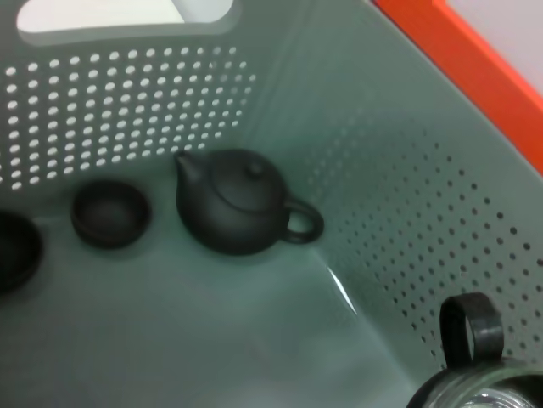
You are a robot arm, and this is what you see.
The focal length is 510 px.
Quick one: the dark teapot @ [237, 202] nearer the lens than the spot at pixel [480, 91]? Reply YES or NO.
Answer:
NO
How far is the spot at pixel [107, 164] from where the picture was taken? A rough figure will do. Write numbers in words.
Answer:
Thirty-two centimetres
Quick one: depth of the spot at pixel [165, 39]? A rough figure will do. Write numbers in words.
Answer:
Twenty-seven centimetres
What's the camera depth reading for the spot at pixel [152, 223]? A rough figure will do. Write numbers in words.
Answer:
Thirty-five centimetres
